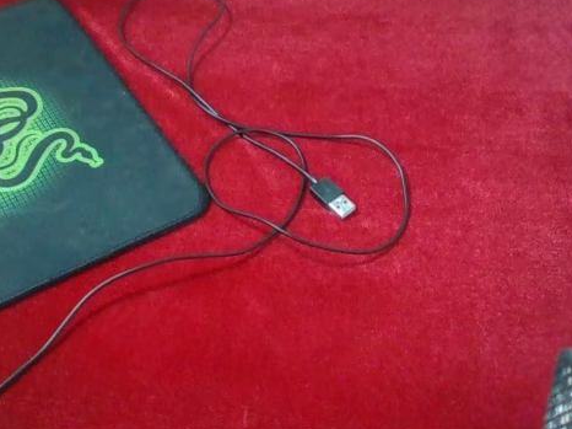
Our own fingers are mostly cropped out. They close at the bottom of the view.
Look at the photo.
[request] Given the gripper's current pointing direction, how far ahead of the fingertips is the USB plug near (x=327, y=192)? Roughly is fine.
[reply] 34 centimeters
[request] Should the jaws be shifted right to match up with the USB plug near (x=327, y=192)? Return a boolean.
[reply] true
